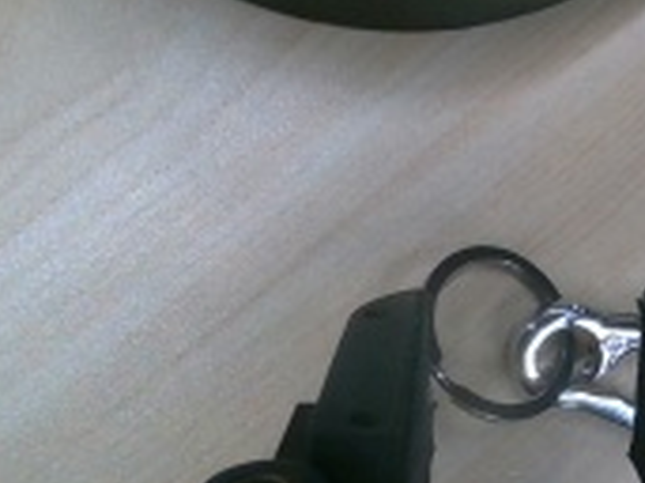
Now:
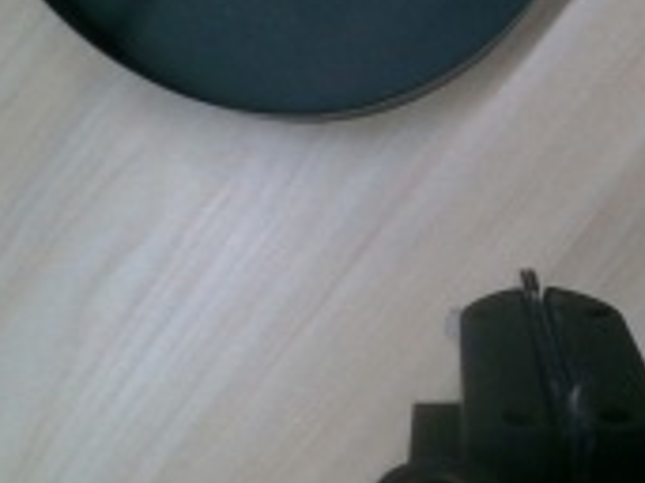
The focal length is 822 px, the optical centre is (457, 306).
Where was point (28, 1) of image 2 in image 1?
out of view
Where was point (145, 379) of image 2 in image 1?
out of view
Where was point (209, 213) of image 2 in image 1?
[76, 117]
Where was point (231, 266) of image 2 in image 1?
[93, 217]
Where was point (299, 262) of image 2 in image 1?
[216, 238]
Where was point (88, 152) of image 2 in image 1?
out of view
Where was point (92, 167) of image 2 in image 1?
out of view
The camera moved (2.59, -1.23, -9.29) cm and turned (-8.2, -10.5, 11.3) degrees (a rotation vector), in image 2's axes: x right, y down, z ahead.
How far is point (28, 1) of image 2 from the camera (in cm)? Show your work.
Match in image 1: out of view, so can't triangulate
Estimated depth ≈ 21.3 cm
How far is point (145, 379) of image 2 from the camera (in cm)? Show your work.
Match in image 1: out of view, so can't triangulate
Estimated depth ≈ 23.0 cm
